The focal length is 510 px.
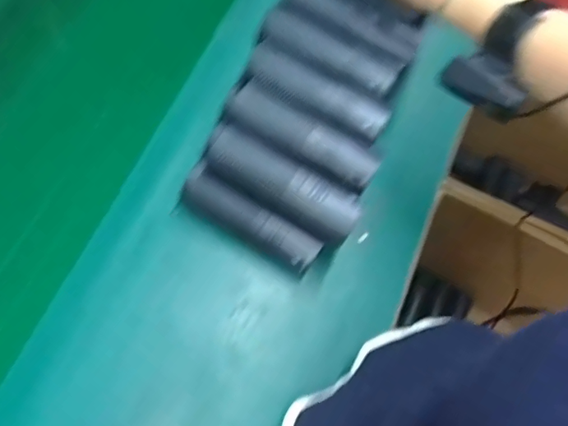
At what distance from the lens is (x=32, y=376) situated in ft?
1.998

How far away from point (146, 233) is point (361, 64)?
0.348m

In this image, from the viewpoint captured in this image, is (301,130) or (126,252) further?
(126,252)

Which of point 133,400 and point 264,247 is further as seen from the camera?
point 133,400

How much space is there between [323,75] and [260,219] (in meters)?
0.176

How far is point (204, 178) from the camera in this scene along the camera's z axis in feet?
1.766

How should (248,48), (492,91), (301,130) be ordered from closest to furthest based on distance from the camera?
(492,91), (301,130), (248,48)

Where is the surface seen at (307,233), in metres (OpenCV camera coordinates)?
(0.025, 0.021, 0.536)

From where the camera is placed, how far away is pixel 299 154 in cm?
52.2

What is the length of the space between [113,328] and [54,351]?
0.075m

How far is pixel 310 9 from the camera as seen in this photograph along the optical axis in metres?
0.585

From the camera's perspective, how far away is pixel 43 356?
2.042 ft

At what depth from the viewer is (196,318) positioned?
0.668 meters

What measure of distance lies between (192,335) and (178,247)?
0.391ft

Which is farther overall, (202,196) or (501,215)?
(501,215)

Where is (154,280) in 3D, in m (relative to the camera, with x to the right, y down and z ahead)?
(-0.175, 0.090, 0.674)

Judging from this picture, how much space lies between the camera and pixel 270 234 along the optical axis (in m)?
0.548

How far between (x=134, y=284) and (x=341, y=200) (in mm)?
325

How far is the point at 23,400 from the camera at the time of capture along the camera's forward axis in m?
0.591

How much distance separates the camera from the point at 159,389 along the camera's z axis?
638 mm

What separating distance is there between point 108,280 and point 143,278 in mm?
45

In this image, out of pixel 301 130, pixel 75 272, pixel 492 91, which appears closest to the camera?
pixel 492 91

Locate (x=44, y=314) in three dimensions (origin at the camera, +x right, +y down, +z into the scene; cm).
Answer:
(-30.7, 13.0, 63.8)
